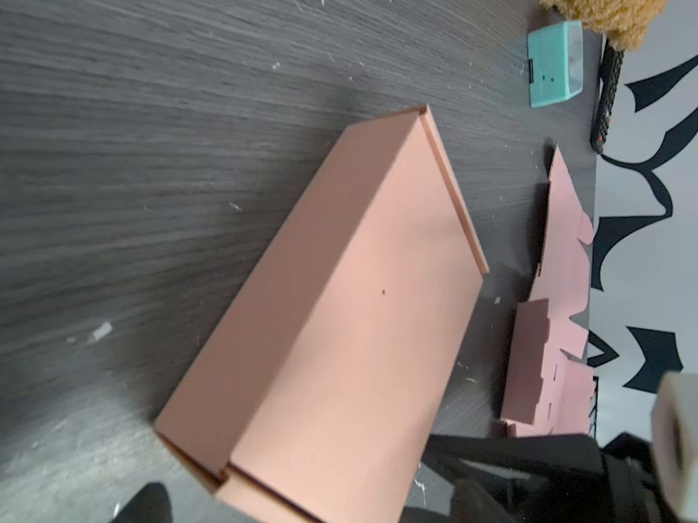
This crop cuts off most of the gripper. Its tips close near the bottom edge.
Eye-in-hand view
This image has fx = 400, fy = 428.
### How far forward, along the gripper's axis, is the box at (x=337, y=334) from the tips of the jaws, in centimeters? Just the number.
5.2

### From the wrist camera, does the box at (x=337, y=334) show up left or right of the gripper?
right

